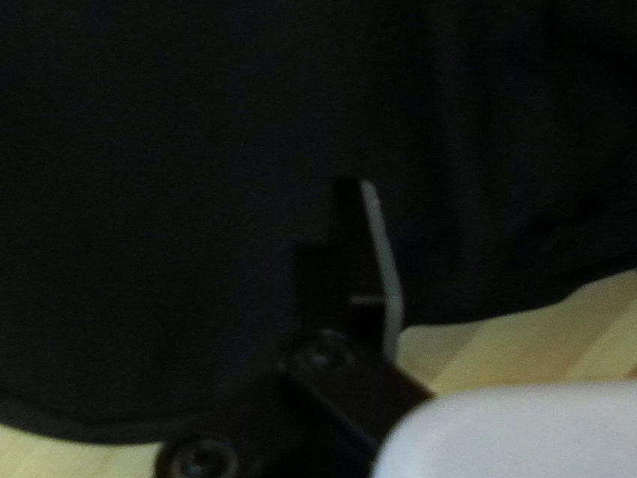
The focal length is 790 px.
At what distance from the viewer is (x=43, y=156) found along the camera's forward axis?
0.280 meters

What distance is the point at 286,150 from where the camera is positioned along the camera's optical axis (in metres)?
0.299

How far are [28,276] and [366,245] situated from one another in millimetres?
204

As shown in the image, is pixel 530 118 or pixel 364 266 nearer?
pixel 364 266

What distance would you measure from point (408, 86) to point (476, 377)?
0.166 meters

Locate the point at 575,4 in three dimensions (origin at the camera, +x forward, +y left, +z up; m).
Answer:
(0.300, -0.097, 0.089)

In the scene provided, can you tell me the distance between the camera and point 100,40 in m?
0.272

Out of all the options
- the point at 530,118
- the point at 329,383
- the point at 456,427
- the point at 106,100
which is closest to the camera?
the point at 456,427

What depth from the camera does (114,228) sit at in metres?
0.292

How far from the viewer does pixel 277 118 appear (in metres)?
0.295

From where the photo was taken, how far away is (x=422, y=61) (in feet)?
0.987

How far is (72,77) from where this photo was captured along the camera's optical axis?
27.4 centimetres

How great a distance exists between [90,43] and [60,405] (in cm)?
13.8

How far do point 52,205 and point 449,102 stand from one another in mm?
155

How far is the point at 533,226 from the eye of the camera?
1.069 ft

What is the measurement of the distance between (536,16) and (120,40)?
15.6cm

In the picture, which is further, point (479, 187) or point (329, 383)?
point (479, 187)

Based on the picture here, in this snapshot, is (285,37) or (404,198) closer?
(285,37)

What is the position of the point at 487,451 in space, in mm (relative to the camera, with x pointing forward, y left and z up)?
(75, -16, -20)

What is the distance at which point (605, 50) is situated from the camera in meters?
0.310

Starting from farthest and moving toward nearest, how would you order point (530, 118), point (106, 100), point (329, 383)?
point (530, 118) > point (106, 100) > point (329, 383)

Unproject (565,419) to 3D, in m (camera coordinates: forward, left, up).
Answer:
(0.078, -0.024, -0.017)

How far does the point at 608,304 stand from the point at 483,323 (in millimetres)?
64
